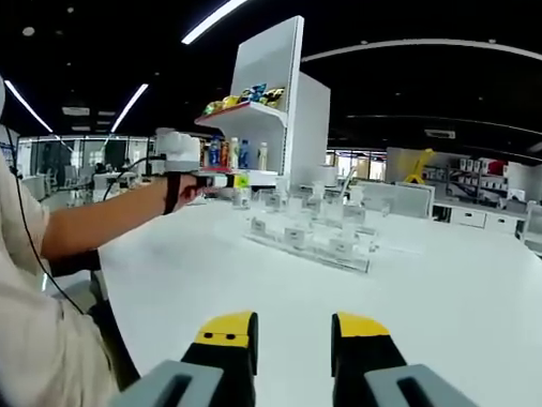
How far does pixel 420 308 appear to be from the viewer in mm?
247

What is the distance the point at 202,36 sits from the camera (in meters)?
2.480

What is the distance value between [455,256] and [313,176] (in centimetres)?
272.3

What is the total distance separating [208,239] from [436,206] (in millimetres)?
2405

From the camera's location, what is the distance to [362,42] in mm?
2016

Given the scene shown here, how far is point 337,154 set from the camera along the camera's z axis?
543.6 cm

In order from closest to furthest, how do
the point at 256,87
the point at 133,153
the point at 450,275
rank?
1. the point at 450,275
2. the point at 256,87
3. the point at 133,153

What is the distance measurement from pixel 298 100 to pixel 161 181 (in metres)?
3.186

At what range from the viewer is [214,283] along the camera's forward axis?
13.05 inches

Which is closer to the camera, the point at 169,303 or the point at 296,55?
the point at 169,303

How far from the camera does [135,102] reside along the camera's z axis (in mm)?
4677

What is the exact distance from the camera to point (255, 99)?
3.935ft

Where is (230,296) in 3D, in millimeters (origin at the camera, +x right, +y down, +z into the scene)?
(-60, 131, 300)

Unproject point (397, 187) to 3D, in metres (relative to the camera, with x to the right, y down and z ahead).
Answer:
(0.702, -0.089, 1.114)

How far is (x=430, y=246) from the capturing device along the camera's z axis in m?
0.523

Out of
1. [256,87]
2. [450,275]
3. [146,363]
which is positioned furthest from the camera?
[256,87]

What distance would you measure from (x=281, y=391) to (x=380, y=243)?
0.518 meters

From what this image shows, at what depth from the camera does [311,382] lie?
151mm

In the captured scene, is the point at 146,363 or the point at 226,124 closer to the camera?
the point at 146,363

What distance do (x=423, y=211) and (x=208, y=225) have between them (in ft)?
3.422

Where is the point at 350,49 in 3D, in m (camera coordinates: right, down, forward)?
(1.018, -2.108, 2.413)

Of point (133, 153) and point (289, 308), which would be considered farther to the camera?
point (133, 153)

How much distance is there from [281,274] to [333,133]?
5581mm
